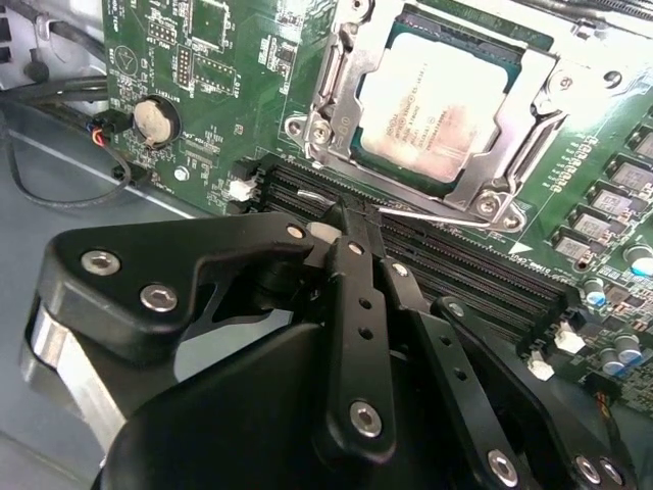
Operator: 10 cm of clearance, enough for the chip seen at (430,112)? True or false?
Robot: true
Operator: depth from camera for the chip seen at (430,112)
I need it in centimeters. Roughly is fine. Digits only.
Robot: 14
